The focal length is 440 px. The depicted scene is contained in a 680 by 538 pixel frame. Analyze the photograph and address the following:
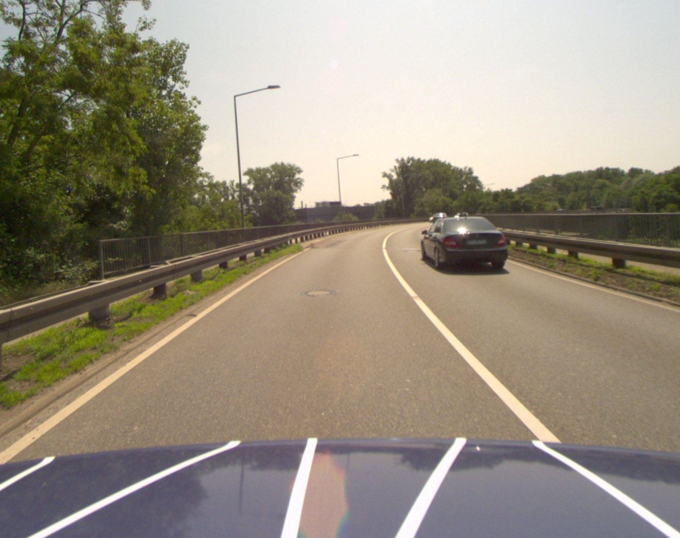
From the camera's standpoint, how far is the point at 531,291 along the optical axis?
30.6 ft

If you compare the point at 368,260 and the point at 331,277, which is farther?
the point at 368,260

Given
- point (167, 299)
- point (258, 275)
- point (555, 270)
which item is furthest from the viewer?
point (258, 275)

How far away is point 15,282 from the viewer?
9566mm

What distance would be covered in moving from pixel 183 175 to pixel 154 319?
9159 mm

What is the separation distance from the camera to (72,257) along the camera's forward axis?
11.4 m

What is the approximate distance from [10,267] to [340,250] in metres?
13.3

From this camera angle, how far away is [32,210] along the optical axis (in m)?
9.26

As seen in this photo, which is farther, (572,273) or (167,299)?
(572,273)

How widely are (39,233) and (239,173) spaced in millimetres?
14079

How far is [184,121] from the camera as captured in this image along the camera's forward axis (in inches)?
598

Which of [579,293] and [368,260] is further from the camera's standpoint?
[368,260]

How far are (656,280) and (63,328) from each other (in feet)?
32.9

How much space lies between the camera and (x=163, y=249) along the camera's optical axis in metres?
14.4

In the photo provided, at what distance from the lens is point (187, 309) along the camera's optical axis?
767 centimetres

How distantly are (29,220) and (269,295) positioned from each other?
5.80 metres

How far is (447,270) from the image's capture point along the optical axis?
1088cm

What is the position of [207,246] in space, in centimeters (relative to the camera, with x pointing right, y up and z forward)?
(-563, 97, 1810)

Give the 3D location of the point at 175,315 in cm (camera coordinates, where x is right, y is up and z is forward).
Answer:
(-274, -73, 717)

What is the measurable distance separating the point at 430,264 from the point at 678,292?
655cm

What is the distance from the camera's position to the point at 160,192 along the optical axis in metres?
14.0

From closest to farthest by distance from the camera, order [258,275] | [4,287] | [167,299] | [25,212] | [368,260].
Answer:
[167,299], [4,287], [25,212], [258,275], [368,260]

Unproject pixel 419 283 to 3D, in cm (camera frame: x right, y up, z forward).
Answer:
(188, -30, 1085)
